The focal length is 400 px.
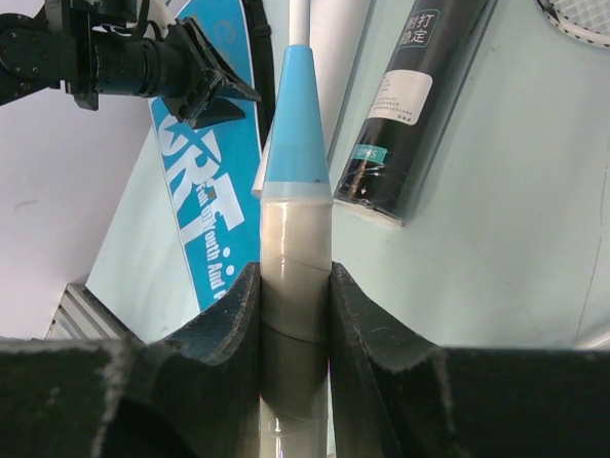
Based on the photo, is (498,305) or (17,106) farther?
(17,106)

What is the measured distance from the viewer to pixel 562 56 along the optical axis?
31.8 cm

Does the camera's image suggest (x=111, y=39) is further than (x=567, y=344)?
Yes

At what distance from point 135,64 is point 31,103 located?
36.2cm

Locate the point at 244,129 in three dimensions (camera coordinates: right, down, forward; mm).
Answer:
(-77, -127, 513)

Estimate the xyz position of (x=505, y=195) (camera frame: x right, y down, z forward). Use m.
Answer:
(0.158, -0.026, 0.317)

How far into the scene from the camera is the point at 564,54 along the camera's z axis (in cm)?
31.7

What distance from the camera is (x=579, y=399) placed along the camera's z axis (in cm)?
3.1

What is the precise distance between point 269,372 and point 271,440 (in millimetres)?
21

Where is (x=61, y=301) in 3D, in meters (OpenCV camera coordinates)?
(-0.451, 0.134, 0.731)

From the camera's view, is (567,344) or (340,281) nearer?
(340,281)

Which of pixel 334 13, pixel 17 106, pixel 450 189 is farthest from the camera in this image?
pixel 17 106

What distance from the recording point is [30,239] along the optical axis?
672mm

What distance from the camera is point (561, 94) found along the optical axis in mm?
311

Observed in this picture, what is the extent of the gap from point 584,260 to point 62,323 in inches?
30.37

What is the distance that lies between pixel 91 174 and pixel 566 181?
716 millimetres

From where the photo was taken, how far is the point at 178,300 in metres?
0.53

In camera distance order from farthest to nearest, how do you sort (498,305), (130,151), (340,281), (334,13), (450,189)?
(130,151) → (334,13) → (450,189) → (498,305) → (340,281)

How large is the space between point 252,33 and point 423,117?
0.35 m

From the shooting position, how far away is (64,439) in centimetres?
2.9

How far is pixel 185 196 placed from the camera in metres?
0.56

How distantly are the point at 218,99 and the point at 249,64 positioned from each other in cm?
8.4

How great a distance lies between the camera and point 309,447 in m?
0.12
